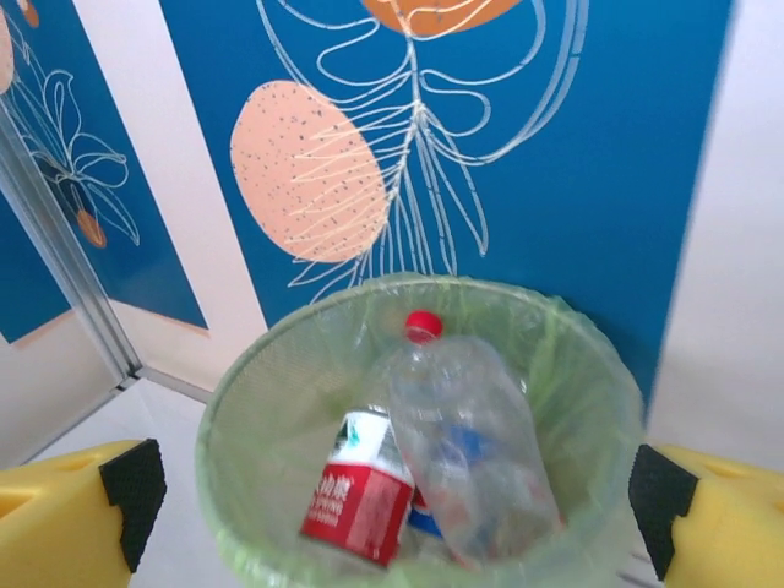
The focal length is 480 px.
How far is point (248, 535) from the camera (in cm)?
24.2
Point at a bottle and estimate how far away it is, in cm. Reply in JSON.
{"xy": [461, 417], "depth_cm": 34.2}
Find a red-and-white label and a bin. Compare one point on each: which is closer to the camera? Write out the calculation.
Red-and-white label: pixel (358, 511), depth ≈ 30.2 cm
Bin: pixel (271, 422), depth ≈ 37.2 cm
Compare the depths: 30.2 < 37.2
Closer: red-and-white label
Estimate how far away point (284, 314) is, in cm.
55.6
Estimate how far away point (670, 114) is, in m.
0.267
